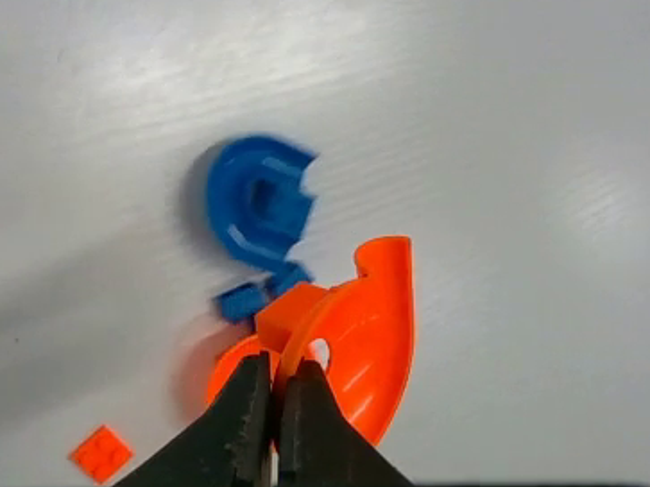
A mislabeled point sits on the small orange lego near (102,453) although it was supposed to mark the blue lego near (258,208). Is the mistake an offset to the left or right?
left
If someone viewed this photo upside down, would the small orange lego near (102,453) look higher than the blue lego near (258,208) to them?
yes
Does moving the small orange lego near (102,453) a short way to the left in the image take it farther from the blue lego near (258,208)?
yes
